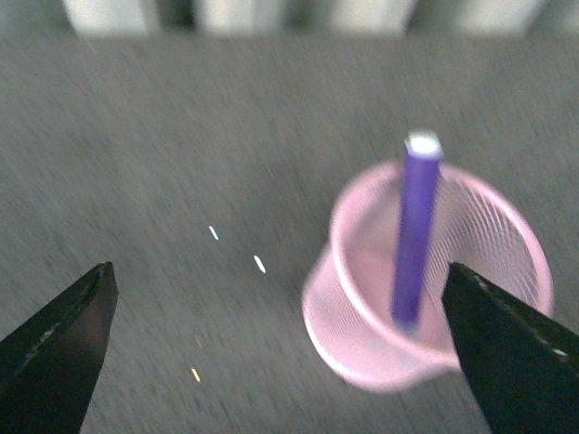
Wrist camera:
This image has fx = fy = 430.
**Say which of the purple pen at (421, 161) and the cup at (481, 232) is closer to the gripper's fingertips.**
purple pen

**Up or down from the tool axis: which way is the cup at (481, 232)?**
down

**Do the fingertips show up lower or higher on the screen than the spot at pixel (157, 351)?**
higher

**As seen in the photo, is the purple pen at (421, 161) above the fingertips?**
yes

